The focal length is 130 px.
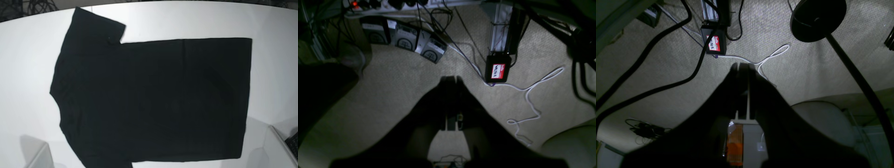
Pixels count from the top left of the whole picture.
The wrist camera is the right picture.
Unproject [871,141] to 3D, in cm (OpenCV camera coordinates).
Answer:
(138.4, 62.9, 137.1)

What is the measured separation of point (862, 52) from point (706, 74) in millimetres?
928

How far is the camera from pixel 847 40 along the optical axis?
0.638 metres

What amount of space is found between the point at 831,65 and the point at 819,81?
15.1 centimetres

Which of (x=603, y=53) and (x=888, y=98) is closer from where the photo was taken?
(x=603, y=53)

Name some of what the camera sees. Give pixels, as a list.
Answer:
- red name label [713, 43]

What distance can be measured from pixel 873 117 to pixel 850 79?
903mm

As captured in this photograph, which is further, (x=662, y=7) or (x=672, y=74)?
(x=672, y=74)

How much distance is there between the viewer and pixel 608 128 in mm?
1692

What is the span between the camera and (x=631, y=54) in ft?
2.359

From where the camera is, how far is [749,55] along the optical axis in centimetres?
72.3

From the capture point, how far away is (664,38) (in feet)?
2.101

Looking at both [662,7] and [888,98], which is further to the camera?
[888,98]

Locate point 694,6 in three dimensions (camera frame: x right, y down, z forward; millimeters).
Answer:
(-209, -316, 520)

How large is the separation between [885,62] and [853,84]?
228 millimetres

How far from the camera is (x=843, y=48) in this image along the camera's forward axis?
674mm

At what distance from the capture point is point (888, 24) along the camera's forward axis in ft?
1.868

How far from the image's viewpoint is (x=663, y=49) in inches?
27.16
